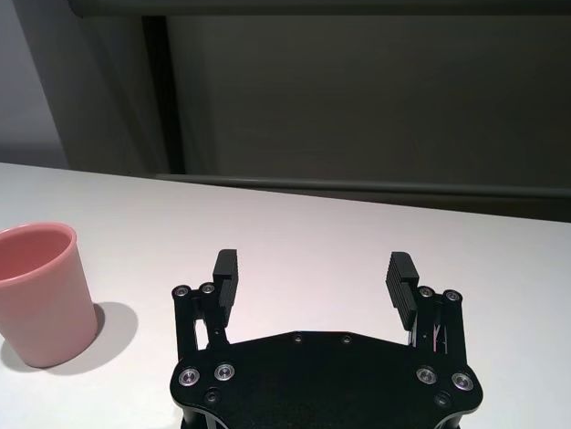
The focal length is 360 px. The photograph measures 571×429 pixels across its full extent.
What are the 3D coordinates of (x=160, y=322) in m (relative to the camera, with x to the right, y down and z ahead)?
(-0.101, 0.087, 0.288)

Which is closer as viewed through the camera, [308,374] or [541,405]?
[308,374]

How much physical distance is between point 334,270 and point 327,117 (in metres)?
0.62

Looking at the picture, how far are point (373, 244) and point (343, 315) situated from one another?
109mm

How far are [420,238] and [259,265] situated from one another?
0.18m

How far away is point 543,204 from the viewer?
0.91m

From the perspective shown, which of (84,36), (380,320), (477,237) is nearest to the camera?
(380,320)

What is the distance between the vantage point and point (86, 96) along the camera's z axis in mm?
664

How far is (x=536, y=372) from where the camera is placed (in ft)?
0.80

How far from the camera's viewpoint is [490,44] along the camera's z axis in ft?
2.49

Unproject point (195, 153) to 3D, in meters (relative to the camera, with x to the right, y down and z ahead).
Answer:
(-0.247, -0.167, 0.992)

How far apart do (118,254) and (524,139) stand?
36.01 inches

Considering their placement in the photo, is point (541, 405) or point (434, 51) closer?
point (541, 405)

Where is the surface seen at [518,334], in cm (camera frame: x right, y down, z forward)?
(18.0, 9.3, 27.3)

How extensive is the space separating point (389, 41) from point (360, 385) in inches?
32.72

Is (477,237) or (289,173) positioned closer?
(477,237)

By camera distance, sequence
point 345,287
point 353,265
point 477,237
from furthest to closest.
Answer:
point 477,237 > point 353,265 > point 345,287

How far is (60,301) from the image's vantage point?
23.4 cm

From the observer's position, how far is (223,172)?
100.5cm

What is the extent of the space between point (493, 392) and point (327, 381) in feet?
0.63

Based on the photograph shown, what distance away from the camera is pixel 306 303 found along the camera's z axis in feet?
1.00

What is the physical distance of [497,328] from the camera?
0.28m

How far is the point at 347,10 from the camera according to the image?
0.58 metres
